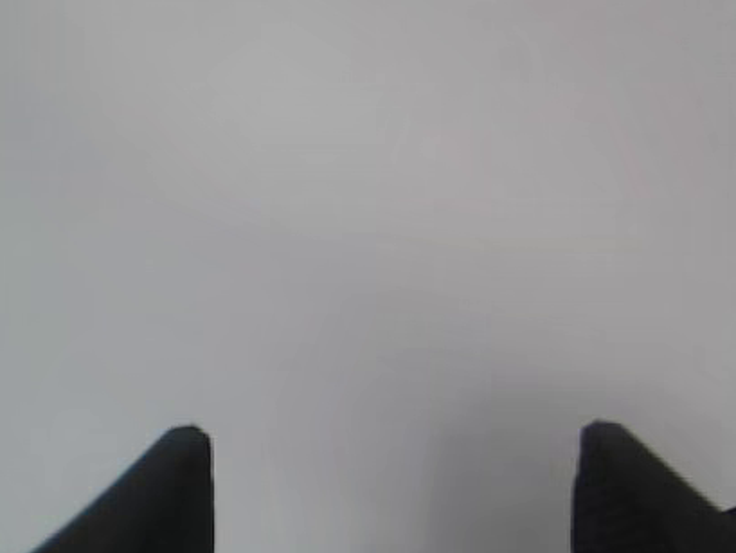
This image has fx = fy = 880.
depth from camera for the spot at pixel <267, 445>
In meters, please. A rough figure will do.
The depth is 0.36 m.
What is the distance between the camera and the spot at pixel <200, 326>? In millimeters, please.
352 mm.
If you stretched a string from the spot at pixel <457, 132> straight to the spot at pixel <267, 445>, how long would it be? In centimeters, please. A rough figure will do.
Around 15 cm, point to point.
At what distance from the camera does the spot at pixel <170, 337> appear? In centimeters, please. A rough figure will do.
It's roughly 35 cm from the lens.
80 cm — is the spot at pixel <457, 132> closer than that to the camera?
Yes
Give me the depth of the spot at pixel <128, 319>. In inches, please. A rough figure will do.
14 in from the camera.
